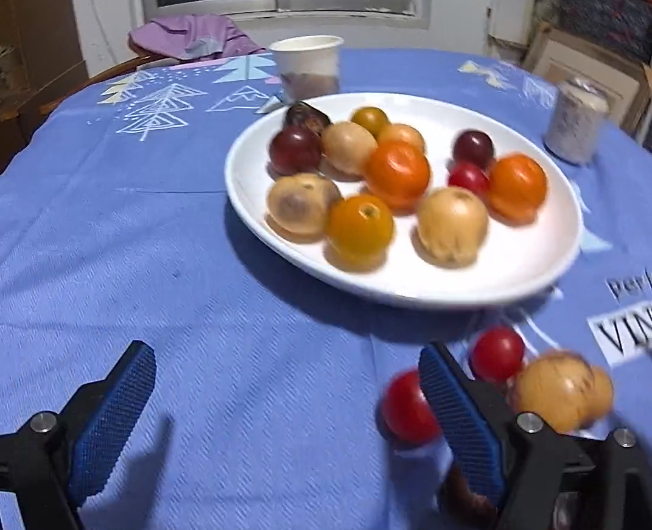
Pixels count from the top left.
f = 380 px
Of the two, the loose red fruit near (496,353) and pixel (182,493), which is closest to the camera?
pixel (182,493)
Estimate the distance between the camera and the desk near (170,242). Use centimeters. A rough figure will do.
23
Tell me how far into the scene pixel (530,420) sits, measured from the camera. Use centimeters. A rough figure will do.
7
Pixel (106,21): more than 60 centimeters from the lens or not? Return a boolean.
True
